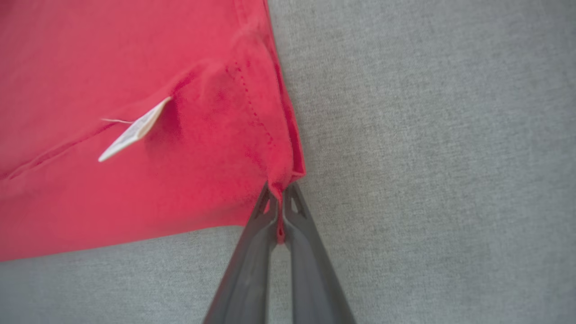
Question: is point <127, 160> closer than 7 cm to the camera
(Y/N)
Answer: N.

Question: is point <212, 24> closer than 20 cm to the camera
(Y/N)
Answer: Y.

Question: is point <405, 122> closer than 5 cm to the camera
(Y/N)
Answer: N.

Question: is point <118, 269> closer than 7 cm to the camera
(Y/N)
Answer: N.

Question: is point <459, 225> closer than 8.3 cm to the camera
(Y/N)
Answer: N.

